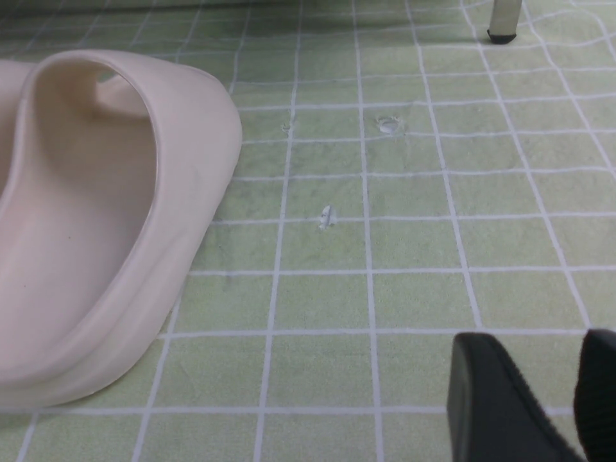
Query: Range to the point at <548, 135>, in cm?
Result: 35.4 cm
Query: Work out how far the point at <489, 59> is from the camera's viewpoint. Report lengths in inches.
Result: 16.7 in
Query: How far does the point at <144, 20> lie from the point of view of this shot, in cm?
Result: 52.0 cm
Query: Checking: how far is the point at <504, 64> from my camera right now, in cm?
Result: 41.7 cm
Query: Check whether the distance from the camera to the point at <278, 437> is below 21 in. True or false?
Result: true
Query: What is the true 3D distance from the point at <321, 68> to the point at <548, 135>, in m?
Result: 0.169 m
